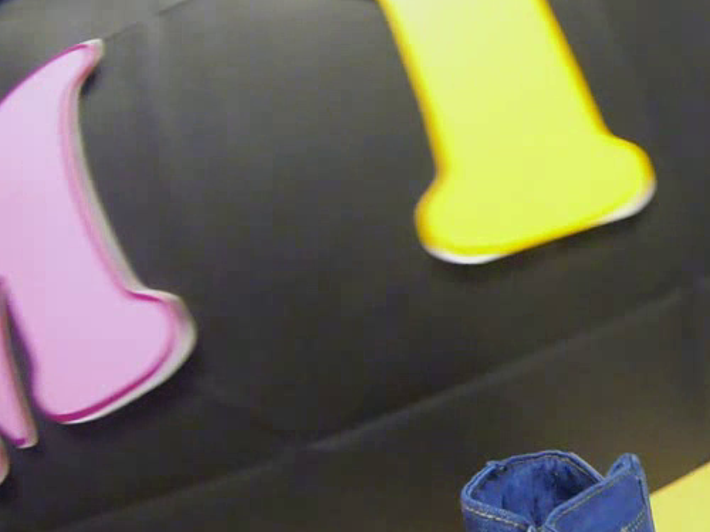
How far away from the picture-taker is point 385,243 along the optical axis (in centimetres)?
43.8

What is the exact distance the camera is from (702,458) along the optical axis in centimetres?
42.5

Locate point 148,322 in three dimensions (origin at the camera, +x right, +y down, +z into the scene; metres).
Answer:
(-0.223, 0.053, 0.446)

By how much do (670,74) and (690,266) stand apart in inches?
10.95

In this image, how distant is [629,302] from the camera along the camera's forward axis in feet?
1.418

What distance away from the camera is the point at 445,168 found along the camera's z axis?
16.86 inches

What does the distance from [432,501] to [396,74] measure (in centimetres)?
53.4

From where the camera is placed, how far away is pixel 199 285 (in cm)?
44.6

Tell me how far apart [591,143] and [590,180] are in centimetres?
4.8

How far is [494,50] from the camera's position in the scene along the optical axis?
422 mm

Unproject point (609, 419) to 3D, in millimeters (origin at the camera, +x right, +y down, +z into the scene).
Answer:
(292, 198, 435)

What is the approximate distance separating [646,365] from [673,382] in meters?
0.053

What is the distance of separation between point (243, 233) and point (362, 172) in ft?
0.431

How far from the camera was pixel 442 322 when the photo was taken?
43.9 centimetres

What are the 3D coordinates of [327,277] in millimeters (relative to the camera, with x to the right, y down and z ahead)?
(-27, 12, 437)

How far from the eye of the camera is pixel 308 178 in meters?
0.440

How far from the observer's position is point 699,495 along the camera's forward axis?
1.262ft

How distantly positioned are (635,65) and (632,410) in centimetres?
47.9
